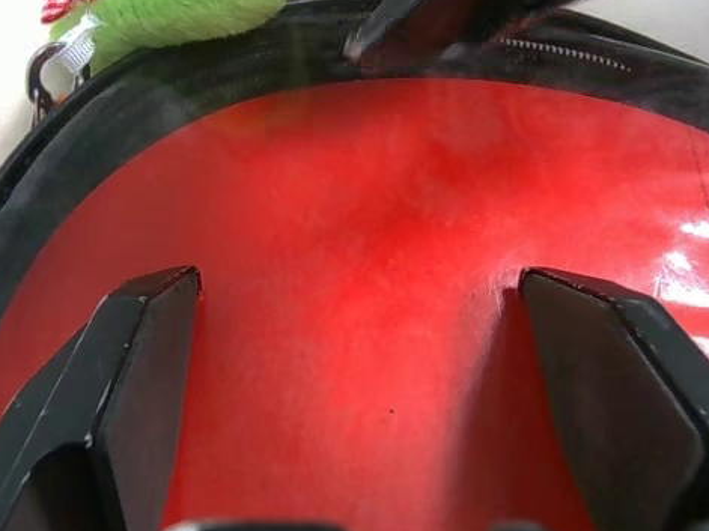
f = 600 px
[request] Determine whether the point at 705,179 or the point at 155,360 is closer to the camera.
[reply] point at 155,360
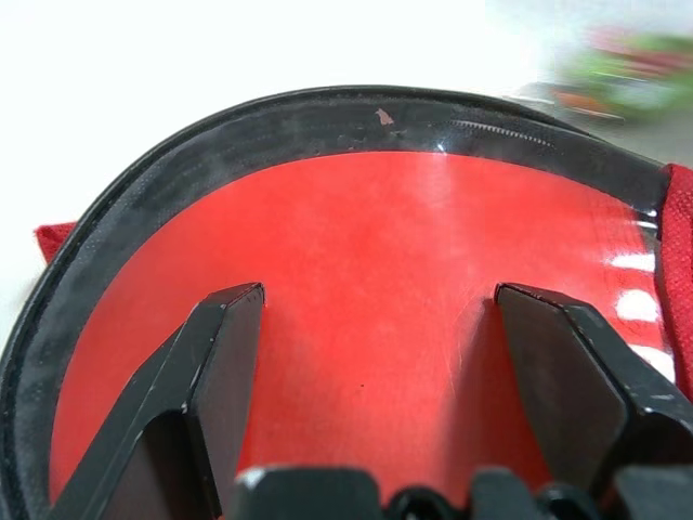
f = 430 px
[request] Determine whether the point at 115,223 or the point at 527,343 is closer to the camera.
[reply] point at 527,343
